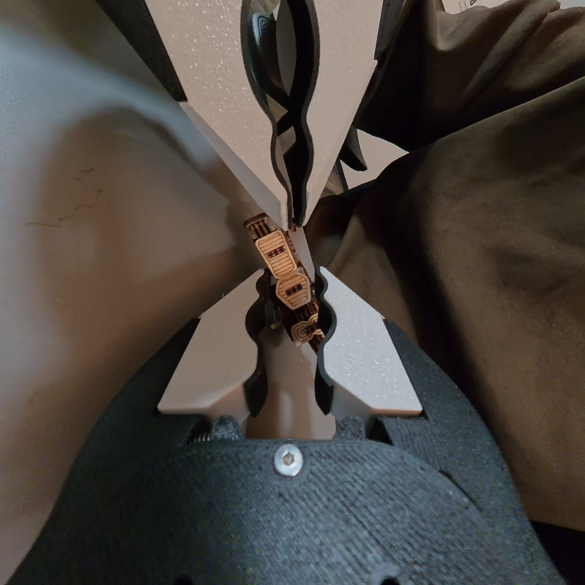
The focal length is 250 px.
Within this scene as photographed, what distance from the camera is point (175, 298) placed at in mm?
118

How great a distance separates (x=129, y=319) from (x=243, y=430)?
0.240 ft

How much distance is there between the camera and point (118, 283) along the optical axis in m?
0.101

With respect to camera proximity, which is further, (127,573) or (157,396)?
(157,396)

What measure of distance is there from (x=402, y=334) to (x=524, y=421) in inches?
8.04

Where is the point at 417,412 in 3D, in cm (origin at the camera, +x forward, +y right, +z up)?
(6.3, 3.2, -3.1)

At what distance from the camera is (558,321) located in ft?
0.663

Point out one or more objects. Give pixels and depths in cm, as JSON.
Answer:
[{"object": "small wooden assembly", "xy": [289, 286], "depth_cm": 13.2}, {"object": "pale table", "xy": [79, 253], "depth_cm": 9.4}]

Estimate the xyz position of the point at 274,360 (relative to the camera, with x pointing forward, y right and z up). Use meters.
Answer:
(0.159, -0.012, -0.044)

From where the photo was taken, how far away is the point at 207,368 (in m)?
0.074

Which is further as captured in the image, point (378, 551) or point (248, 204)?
point (248, 204)

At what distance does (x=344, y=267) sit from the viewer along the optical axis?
27.6cm

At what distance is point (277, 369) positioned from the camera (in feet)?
0.521

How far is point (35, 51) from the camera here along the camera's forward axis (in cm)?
10.0

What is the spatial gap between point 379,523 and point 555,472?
0.257 m

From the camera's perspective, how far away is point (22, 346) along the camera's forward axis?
76 millimetres

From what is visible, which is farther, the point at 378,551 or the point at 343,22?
the point at 343,22

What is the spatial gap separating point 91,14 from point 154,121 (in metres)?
0.053
